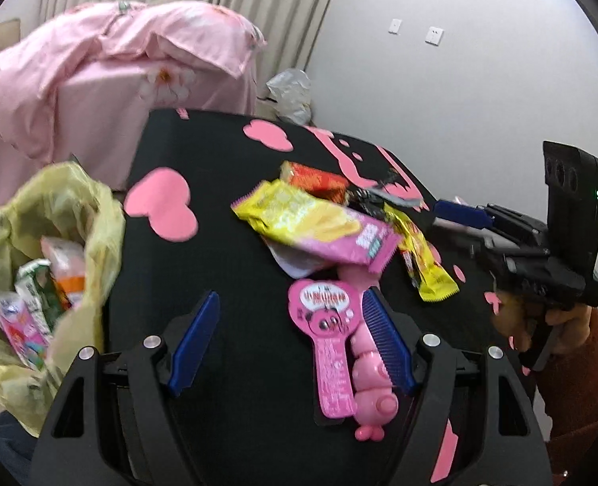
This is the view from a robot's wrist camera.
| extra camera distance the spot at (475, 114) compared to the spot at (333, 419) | 47.9 cm |
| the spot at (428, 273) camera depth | 25.4 cm |
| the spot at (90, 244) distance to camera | 12.5 cm |
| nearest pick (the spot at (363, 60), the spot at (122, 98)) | the spot at (122, 98) |
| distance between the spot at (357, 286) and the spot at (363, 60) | 147.1 cm |
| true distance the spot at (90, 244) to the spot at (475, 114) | 100.9 cm |
